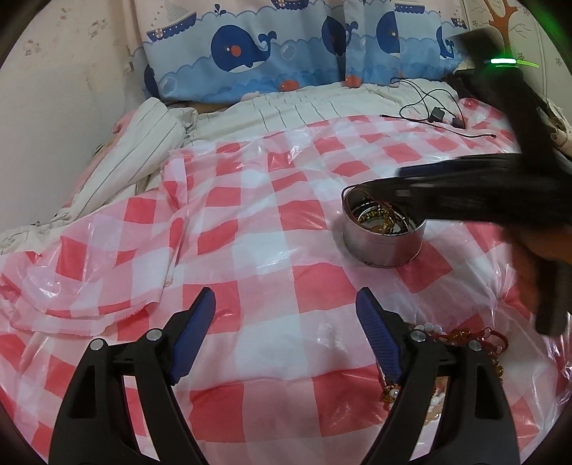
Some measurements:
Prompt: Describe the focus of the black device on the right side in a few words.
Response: Blurry, out of focus.

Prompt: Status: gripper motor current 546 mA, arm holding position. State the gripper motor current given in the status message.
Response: The gripper motor current is 546 mA.

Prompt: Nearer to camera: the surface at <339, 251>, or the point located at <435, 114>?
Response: the surface at <339, 251>

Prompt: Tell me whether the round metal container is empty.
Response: No, there are items inside the metal container.

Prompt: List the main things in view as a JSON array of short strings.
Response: ["checked plastic sheet", "round metal tin", "beaded jewellery", "whale-print fabric", "black cable", "black gripper fingers", "blurred black device", "hand"]

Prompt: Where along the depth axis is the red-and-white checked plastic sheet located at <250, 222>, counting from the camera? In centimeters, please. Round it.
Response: about 27 centimeters

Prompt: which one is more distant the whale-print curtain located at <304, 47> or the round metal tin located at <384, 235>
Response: the whale-print curtain

